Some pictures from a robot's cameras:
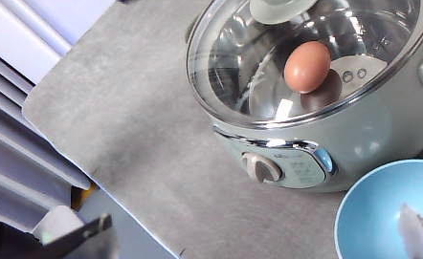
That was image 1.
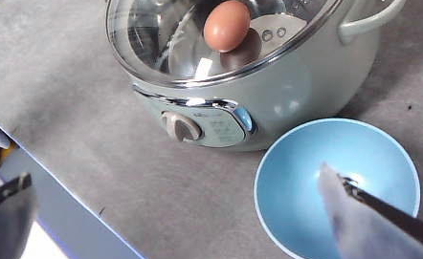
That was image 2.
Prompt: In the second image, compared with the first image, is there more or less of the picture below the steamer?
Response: more

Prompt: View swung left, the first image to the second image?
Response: no

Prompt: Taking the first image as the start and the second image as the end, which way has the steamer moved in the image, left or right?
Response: left

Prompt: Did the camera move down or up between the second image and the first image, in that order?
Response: up

